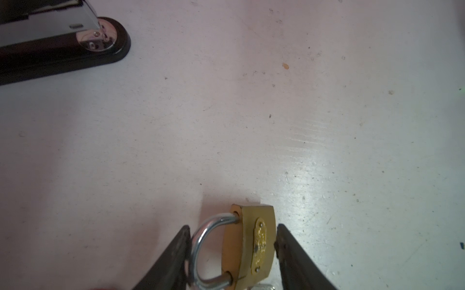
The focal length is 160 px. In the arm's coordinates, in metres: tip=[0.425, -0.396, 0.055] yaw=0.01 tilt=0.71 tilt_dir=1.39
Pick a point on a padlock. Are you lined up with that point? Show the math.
Padlock: pixel (247, 255)
Spot straight below the gripper: (228, 228)
Error right in the picture ≈ 0.011 m
Error up in the picture ≈ -0.013 m
Picture right, in the arm's axes = (cos(yaw), sin(yaw)) = (cos(0.01), sin(0.01)) = (1.000, 0.010)
Picture up, in the arm's axes = (-sin(yaw), cos(yaw)) = (-0.010, 1.000)
Move = error right × picture right + error up × picture up = 0.011 × (1.000, 0.010) + (-0.013) × (-0.010, 1.000) = (0.011, -0.013) m
Goal = tip + move = (0.425, -0.396) + (0.011, -0.013) = (0.436, -0.409) m
Length of the move = √(0.011² + (-0.013)²) = 0.017 m
Lined up (within 0.02 m)? 0.017 < 0.02, so yes
